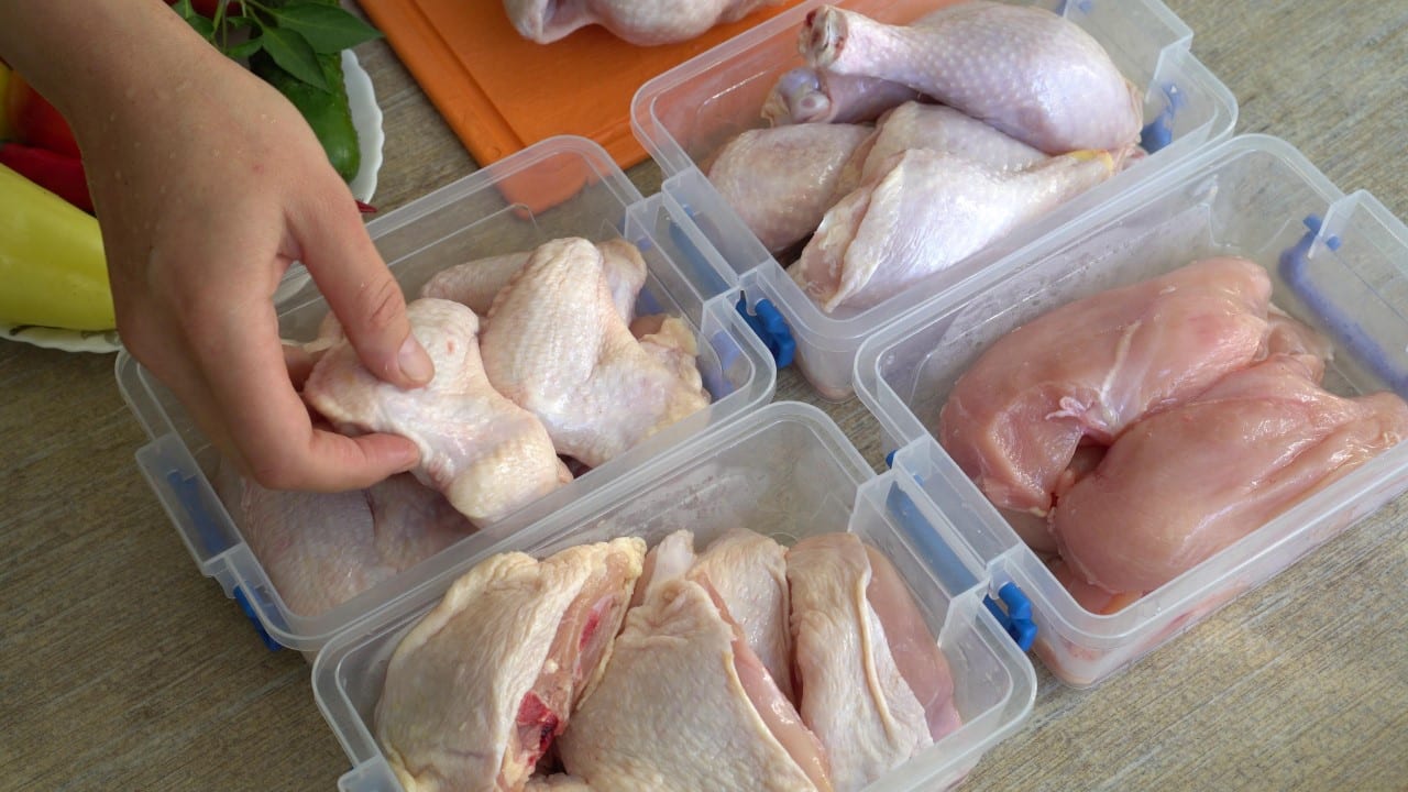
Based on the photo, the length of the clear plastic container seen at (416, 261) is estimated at 19.5 cm.
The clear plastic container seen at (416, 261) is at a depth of 75.2 cm.
